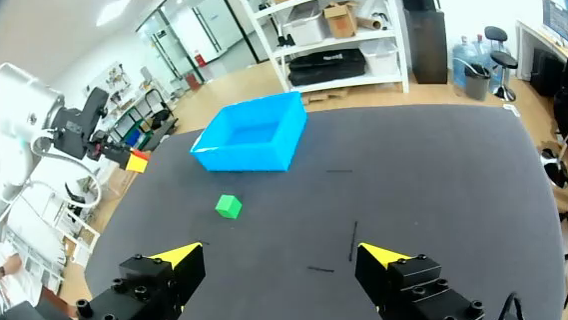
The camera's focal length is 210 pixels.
Side to side, the width of the green cube is about 1.8 in.
In the real scene, the green cube at column 227, row 205 and the blue box at column 244, row 157 are separated by 3.8 in, point to point.
